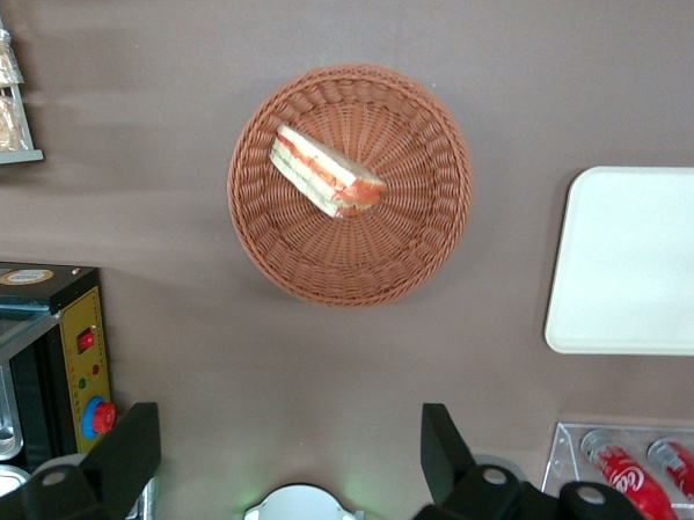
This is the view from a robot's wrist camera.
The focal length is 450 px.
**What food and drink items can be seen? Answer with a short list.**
a sandwich, two red Coca-Cola bottles, wrapped food at the left edge

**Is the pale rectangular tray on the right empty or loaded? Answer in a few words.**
empty

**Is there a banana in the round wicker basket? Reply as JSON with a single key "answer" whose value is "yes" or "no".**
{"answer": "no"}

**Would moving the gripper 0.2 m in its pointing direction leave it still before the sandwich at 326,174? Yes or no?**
Yes

